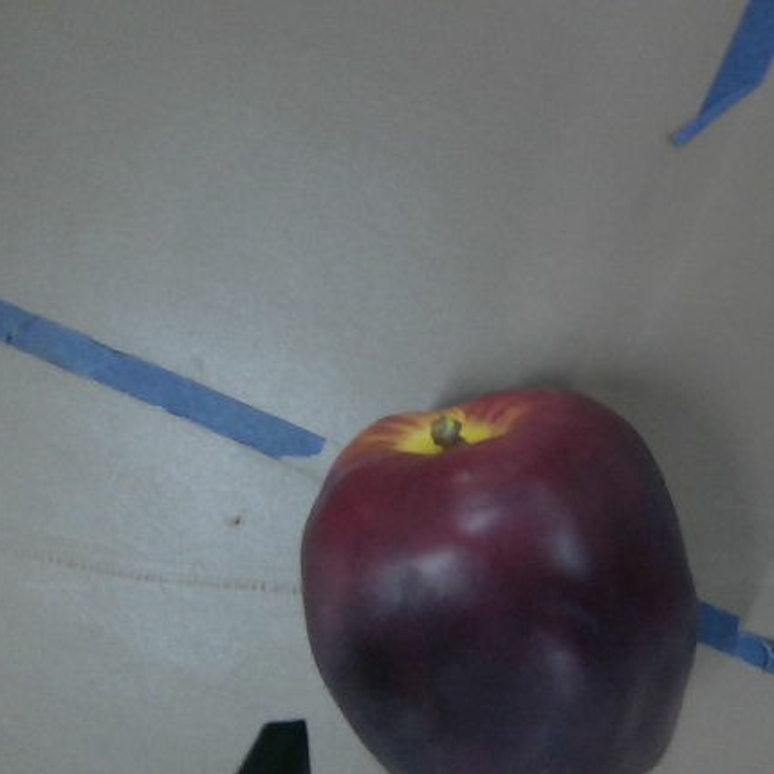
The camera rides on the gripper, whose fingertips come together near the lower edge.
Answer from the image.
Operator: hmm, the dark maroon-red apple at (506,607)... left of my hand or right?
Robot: left
